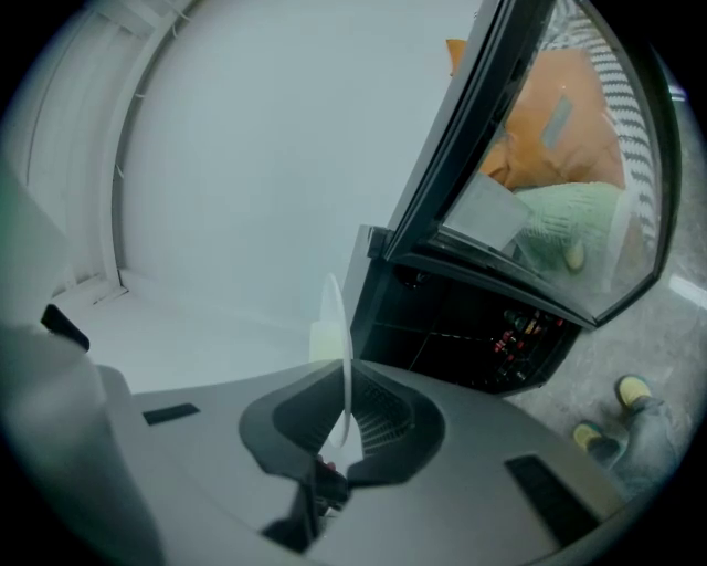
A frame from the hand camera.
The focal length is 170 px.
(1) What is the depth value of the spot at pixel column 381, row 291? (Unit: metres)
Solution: Estimated at 0.23 metres.
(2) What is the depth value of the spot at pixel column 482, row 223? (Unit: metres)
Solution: Estimated at 0.15 metres.
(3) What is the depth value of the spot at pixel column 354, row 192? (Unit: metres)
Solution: Estimated at 0.61 metres.
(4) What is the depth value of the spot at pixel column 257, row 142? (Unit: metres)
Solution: Estimated at 0.51 metres.
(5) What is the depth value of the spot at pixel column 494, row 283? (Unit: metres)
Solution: Estimated at 0.16 metres.
